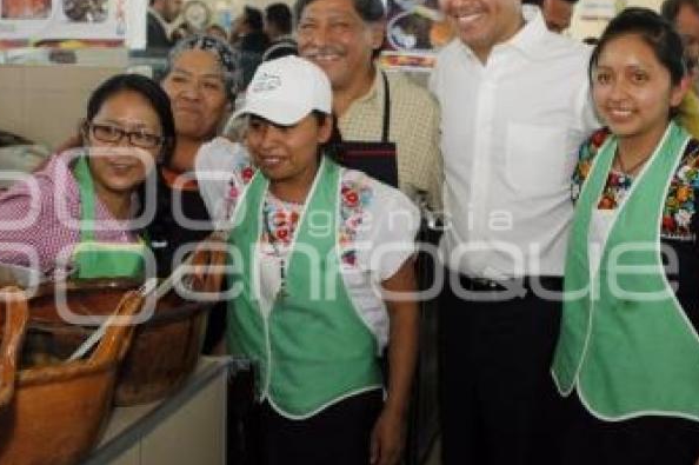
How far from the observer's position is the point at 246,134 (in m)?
1.92

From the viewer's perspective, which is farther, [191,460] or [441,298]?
[441,298]

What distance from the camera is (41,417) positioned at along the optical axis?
1.09 meters

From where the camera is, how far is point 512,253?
226 centimetres

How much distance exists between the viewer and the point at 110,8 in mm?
3625

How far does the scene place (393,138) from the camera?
2.29 metres

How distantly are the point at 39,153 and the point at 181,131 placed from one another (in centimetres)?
126

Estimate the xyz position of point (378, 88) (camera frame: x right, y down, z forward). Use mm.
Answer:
(69, -348, 2326)

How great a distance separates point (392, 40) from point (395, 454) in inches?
88.5

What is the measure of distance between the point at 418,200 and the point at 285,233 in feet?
1.99

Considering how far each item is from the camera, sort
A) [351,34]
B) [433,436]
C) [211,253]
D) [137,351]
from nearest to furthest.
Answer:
[137,351] → [211,253] → [351,34] → [433,436]

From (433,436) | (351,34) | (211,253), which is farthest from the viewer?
(433,436)

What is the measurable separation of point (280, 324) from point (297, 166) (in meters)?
0.31

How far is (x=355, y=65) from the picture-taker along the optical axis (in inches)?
89.8

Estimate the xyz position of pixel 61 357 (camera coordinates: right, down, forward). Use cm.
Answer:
(-38, 17, 125)

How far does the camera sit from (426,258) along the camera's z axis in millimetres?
2917

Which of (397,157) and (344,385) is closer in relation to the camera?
(344,385)

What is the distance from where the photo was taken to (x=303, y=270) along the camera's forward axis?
186cm

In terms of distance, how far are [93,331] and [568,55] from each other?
4.72 ft

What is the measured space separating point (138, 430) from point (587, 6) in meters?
6.99

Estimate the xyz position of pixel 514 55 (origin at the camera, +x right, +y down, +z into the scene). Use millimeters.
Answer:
(387, -415, 2273)

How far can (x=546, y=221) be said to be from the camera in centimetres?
224

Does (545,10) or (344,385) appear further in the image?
(545,10)
